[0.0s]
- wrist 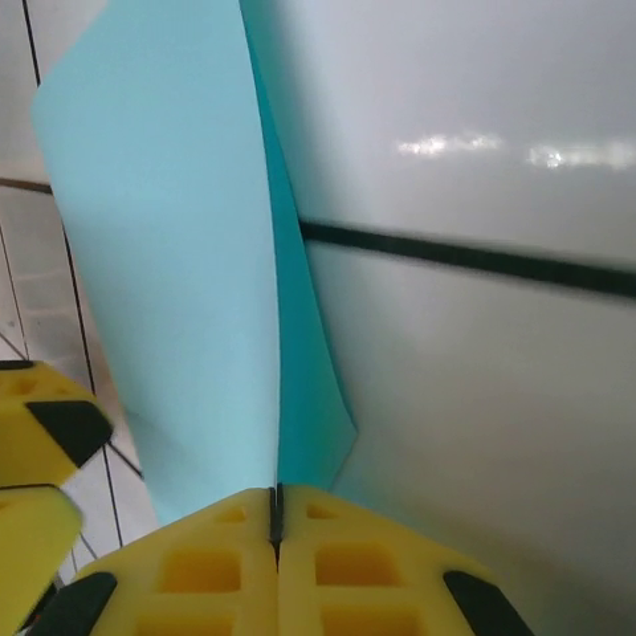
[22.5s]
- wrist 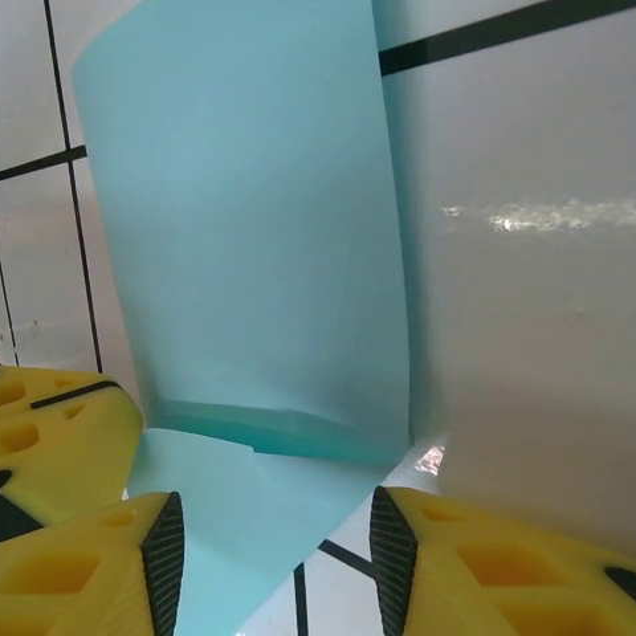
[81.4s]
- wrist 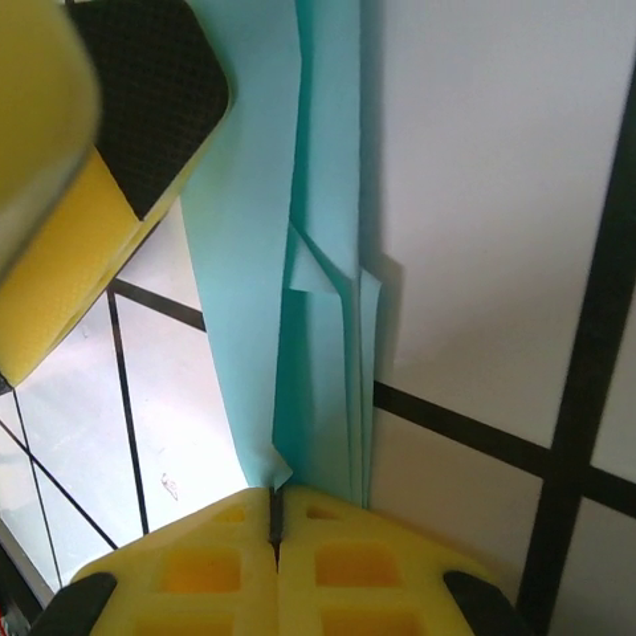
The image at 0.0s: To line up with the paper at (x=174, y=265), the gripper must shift left.
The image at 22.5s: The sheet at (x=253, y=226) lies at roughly 11.8 cm from the camera.
